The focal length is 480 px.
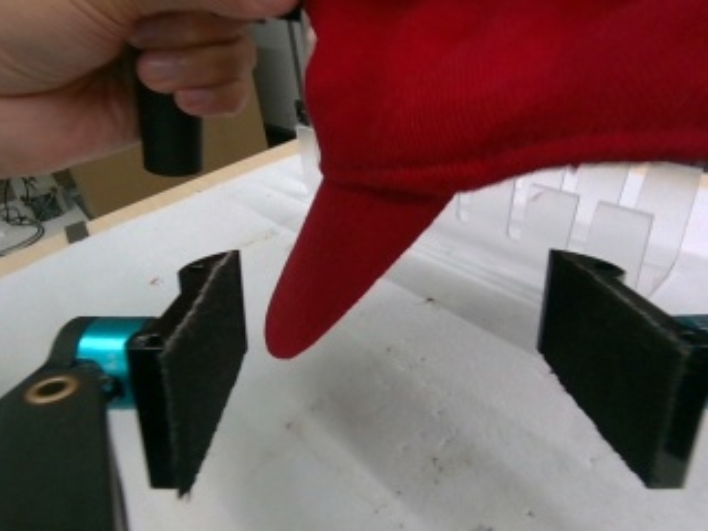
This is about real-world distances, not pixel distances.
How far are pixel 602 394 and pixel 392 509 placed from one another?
0.14 m

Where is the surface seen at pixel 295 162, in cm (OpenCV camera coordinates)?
(-6.6, -11.5, 53.7)

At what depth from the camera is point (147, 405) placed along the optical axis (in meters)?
0.07

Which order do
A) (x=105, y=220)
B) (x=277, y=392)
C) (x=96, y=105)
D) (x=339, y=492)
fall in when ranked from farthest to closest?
(x=105, y=220), (x=277, y=392), (x=339, y=492), (x=96, y=105)

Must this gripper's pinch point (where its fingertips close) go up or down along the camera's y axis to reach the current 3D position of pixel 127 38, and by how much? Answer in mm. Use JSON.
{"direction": "up", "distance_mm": 79}

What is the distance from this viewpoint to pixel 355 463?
0.21 metres

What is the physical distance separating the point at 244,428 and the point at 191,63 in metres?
0.17

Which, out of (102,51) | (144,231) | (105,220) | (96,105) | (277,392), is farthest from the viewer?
(105,220)

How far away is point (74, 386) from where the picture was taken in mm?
61

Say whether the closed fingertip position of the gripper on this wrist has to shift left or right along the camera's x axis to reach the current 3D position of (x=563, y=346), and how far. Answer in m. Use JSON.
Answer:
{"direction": "right", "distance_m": 0.037}

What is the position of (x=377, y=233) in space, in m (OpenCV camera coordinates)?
(0.006, -0.008, 0.119)

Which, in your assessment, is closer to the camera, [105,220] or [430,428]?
[430,428]

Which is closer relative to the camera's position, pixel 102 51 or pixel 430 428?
pixel 102 51

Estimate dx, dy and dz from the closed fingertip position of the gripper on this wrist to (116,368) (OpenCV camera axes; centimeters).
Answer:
(-4.2, 0.9, -4.1)

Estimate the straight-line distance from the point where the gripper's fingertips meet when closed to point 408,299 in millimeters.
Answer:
199

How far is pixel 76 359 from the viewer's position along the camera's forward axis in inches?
2.87

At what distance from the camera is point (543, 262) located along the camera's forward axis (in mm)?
295

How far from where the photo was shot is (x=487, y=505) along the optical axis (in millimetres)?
192

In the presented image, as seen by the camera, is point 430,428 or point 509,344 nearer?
point 430,428

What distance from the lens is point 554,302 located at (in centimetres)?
10.6

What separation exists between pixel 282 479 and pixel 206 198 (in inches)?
13.40

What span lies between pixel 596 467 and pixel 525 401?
0.04 metres

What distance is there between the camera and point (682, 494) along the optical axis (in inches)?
7.36

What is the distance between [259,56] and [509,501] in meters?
2.24

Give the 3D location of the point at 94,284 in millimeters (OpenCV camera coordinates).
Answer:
(-205, 15, 373)

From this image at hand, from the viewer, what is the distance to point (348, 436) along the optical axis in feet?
0.74

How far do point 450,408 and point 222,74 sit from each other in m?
0.18
